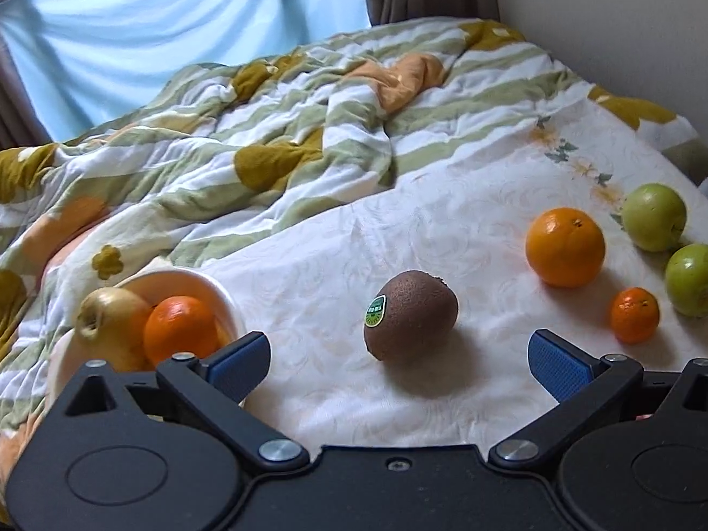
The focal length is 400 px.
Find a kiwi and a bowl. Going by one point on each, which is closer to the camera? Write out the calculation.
Kiwi: pixel (411, 317), depth ≈ 23.3 cm
Bowl: pixel (220, 297), depth ≈ 26.0 cm
Compare the depths: 23.3 < 26.0
Closer: kiwi
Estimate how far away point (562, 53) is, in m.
1.001
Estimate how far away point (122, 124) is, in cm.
97.6
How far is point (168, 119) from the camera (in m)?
0.832
